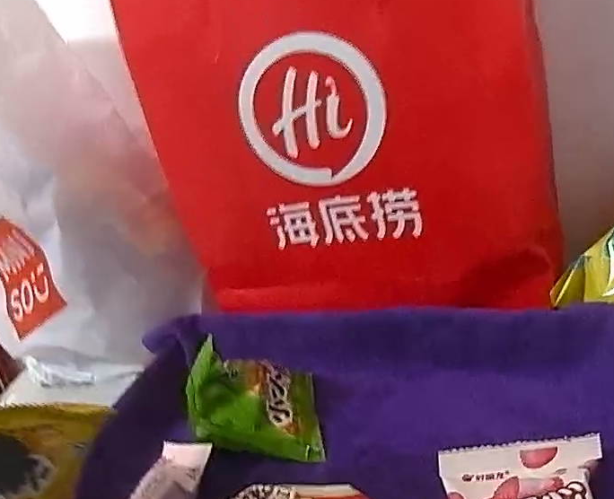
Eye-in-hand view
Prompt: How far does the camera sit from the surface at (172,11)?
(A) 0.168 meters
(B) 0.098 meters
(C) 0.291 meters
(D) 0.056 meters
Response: (C)

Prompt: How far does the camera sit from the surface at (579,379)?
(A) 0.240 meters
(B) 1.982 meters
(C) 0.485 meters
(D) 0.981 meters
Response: (A)

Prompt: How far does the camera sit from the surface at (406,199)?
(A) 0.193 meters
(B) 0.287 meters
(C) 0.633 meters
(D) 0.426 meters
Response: (B)

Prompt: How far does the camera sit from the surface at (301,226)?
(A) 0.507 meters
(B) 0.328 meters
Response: (B)

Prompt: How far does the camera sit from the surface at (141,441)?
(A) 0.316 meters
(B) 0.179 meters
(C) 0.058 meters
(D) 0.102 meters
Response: (A)

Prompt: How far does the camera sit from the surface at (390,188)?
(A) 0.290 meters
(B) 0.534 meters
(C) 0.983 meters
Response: (A)

